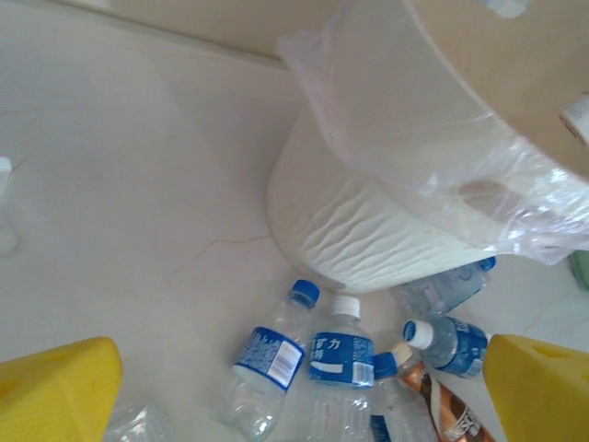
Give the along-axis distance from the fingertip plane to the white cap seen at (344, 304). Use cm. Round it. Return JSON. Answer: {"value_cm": 24}
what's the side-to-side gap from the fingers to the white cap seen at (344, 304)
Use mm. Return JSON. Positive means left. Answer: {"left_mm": -50}
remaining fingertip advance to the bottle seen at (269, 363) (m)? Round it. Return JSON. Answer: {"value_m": 0.17}
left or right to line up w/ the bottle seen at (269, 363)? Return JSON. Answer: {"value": "left"}
